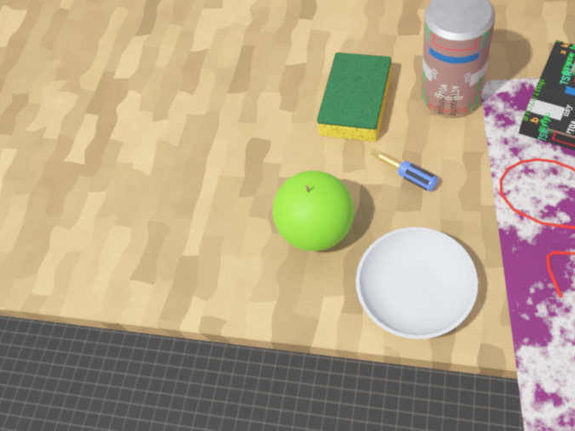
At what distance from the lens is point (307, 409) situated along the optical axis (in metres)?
1.326

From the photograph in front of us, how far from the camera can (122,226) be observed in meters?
0.657

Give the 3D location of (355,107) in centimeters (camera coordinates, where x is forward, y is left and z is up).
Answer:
(64.9, -7.3, 11.7)

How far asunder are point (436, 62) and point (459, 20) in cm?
4.7

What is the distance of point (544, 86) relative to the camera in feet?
2.052

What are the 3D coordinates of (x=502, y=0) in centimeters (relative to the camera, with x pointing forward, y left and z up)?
(72.7, -26.3, 26.3)

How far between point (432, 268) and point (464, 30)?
0.736 ft

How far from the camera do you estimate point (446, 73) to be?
0.595 meters

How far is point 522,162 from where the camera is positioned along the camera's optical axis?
611 mm

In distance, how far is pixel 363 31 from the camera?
739mm

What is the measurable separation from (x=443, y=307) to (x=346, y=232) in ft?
0.374

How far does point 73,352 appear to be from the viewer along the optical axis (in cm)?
148.6

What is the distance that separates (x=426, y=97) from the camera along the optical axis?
64.9 cm

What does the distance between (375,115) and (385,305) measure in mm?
207

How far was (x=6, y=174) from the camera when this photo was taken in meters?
0.719

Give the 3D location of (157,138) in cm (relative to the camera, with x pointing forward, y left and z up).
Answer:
(70.9, 15.0, 8.9)

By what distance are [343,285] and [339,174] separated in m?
0.128

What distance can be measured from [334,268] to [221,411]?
87.7cm
